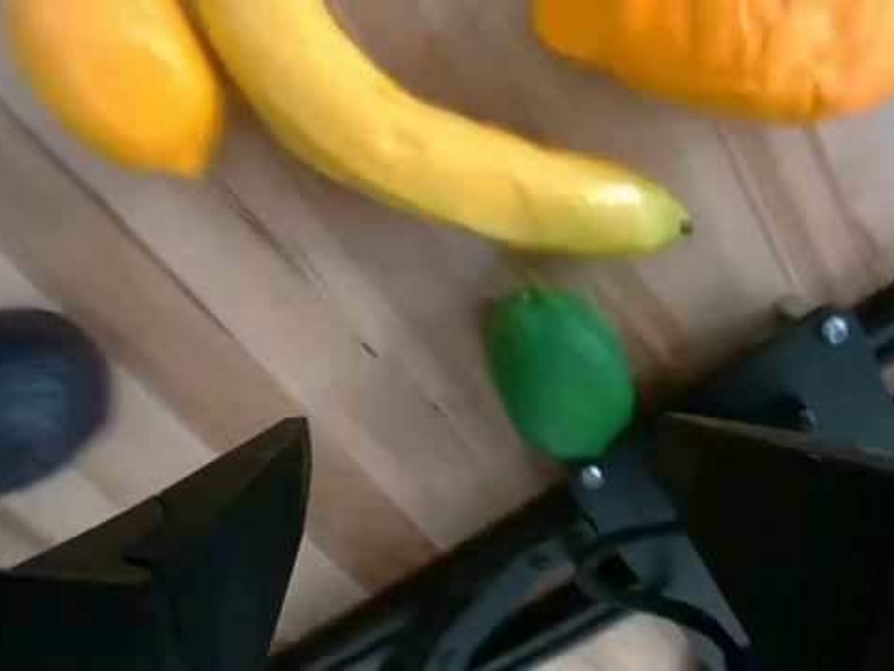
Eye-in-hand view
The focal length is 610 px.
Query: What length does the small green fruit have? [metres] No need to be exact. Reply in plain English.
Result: My estimate is 0.07 m.
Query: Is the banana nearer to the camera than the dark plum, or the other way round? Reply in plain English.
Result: The nearer one is the banana.
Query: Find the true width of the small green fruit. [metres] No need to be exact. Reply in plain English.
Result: Around 0.04 m across.
